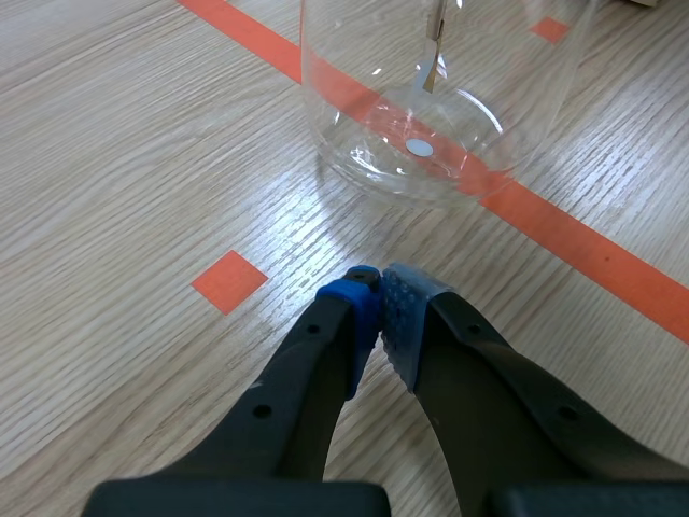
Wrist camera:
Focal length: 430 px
**Which of the point at (309, 22) or the point at (228, 262) is the shorter distance from the camera?**
The point at (228, 262).

**At what distance from the camera does the point at (453, 44) appear?**
About 218 mm.

**Which is further off, the point at (438, 351) or the point at (434, 192)?**
The point at (434, 192).

